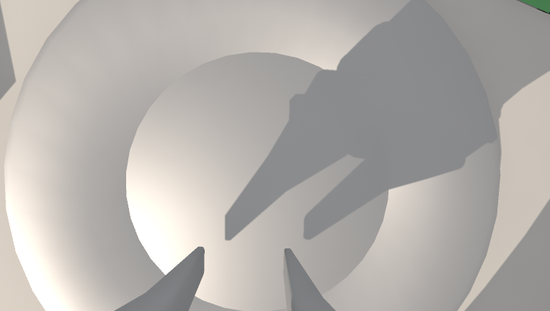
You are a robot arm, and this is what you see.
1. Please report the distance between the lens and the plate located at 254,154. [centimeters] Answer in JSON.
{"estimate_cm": 18.4}
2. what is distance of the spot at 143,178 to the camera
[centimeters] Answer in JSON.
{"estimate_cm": 18.3}
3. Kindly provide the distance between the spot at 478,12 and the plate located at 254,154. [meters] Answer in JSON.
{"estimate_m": 0.138}
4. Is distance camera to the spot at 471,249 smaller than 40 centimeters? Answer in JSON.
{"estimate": true}
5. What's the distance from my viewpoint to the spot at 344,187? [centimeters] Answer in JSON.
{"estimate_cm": 18.9}
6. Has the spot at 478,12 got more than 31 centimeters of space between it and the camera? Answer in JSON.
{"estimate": false}
